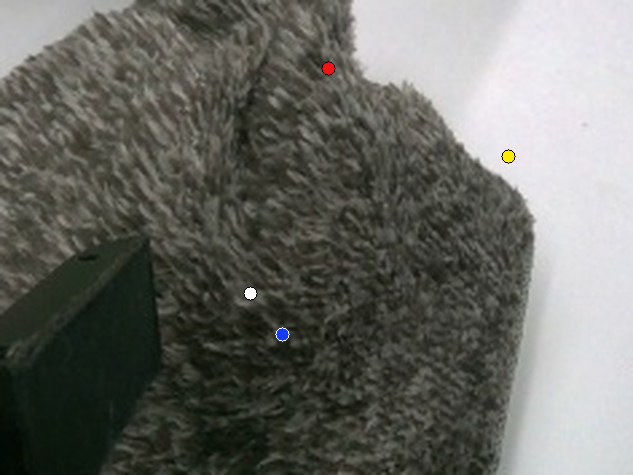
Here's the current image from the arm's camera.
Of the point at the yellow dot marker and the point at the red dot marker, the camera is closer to the point at the red dot marker.
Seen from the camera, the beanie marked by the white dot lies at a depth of 10.7 centimetres.
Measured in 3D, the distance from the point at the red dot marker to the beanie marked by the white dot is 4.5 centimetres.
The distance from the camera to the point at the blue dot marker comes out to 10.7 centimetres.
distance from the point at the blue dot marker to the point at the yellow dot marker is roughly 12.3 centimetres
